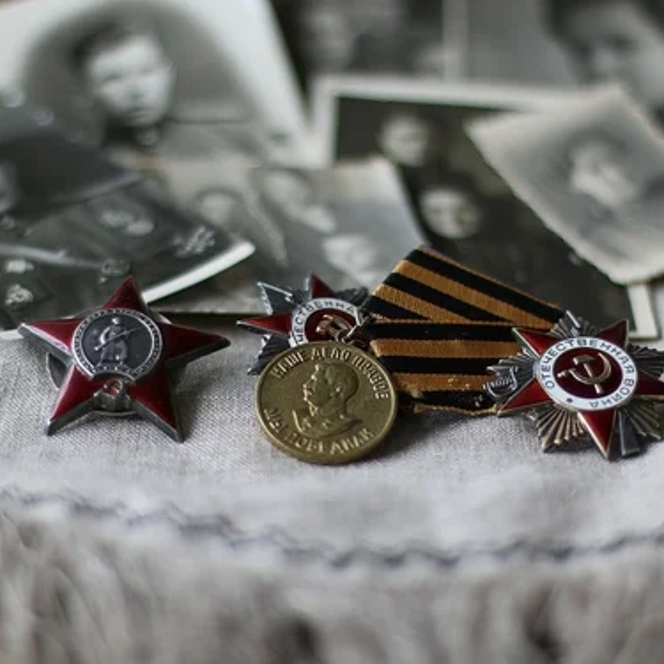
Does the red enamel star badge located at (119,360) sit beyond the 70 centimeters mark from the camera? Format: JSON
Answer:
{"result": false}
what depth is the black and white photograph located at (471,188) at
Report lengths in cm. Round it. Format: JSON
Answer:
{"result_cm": 45}
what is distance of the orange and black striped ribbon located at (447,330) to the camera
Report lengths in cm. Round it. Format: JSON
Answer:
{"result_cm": 38}
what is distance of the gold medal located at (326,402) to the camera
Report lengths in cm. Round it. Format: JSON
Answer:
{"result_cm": 36}
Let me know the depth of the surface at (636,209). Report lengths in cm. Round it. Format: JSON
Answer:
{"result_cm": 44}
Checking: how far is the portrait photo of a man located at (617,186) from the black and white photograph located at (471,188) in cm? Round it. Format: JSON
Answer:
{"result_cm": 4}
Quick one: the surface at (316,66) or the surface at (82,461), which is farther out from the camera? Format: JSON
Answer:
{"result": "surface at (316,66)"}
